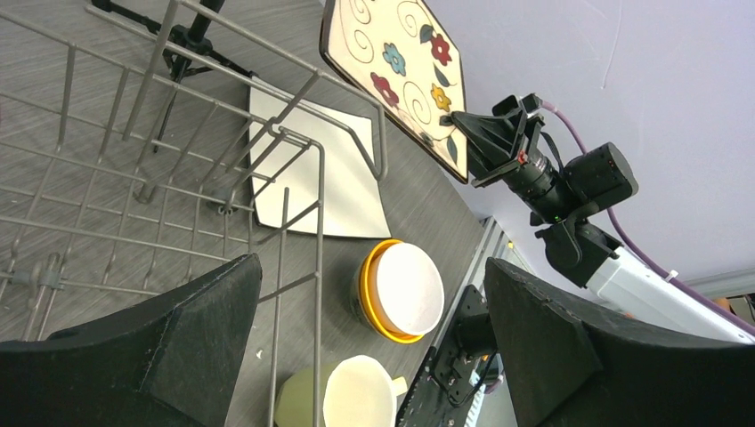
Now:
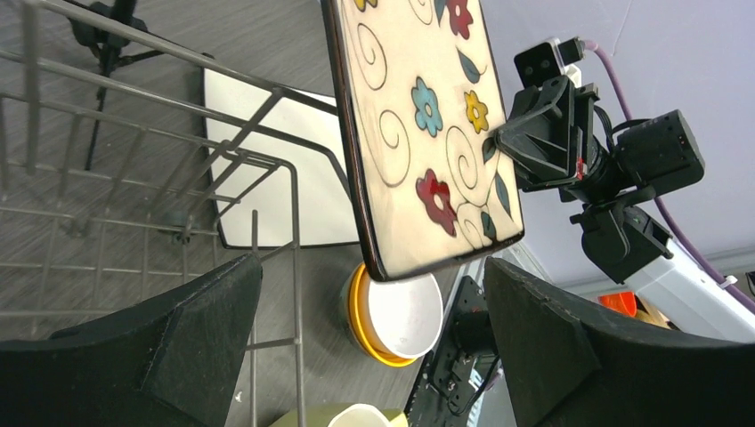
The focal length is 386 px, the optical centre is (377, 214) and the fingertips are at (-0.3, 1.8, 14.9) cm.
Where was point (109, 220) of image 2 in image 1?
[171, 187]
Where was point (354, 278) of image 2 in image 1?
[365, 262]
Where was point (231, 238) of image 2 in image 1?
[262, 217]
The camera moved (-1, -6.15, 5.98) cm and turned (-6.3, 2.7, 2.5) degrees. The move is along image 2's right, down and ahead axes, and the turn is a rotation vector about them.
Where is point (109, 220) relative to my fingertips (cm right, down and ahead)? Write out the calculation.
Same point in image 1: (171, 187)
Lens distortion: small
Without the rotation = (171, 187) rotated by (6.3, -2.7, -2.5) degrees = (142, 152)
Parallax in y = 152 - 220 = -68 px
Pixels from centre = 152 - 214 = -62 px
Depth = (focal length * move down - pixels from centre * move ahead) / parallax = (386 * (-6.15) - (-62) * 5.98) / (-68) = (-2373.9 - (-370.76)) / (-68) = -2003.14 / (-68) = 29.5 cm
Right of the camera ≈ -20.7 cm
Down from the camera ≈ 0.4 cm
From the fingertips = (right, down, depth) - fingertips = (-20.7, 0.4, 29.5) - (-0.3, 1.8, 14.9) = (-20.4, -1.4, 14.6) cm
Between the fingers? no
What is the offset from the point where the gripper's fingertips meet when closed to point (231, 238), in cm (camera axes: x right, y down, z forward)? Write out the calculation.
Same point in image 1: (262, 217)
Lens distortion: small
Without the rotation = (262, 217) rotated by (6.3, -2.7, -2.5) degrees = (241, 180)
Parallax in y = 180 - 238 = -58 px
Pixels from centre = 180 - 214 = -34 px
Depth = (focal length * move down - pixels from centre * move ahead) / parallax = (386 * (-6.15) - (-34) * 5.98) / (-58) = (-2373.9 - (-203.32)) / (-58) = -2170.58 / (-58) = 37.4 cm
Right of the camera ≈ -14.3 cm
Down from the camera ≈ 2.4 cm
From the fingertips = (right, down, depth) - fingertips = (-14.3, 2.4, 37.4) - (-0.3, 1.8, 14.9) = (-14.0, 0.6, 22.5) cm
Between the fingers? no
